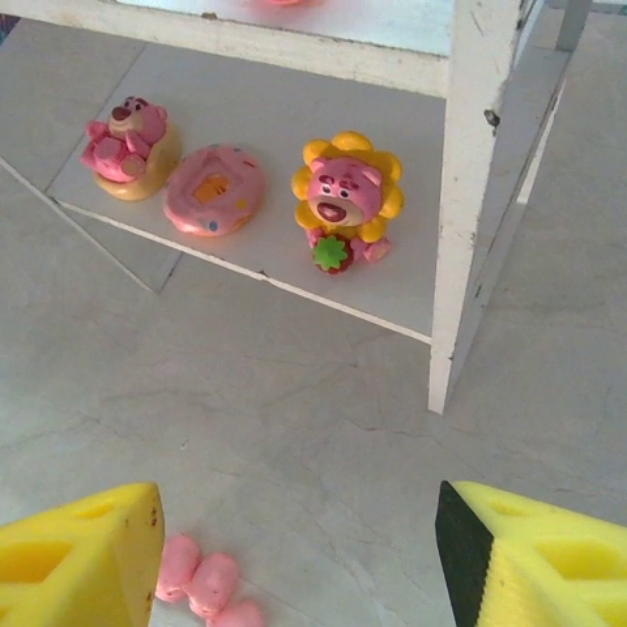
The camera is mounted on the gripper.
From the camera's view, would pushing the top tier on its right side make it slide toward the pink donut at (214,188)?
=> yes
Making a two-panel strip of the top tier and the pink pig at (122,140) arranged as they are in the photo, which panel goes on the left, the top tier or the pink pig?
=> the pink pig
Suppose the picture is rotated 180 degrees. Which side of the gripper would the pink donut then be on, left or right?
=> right
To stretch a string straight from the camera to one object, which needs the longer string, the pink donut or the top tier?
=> the pink donut
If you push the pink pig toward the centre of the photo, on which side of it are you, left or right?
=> left
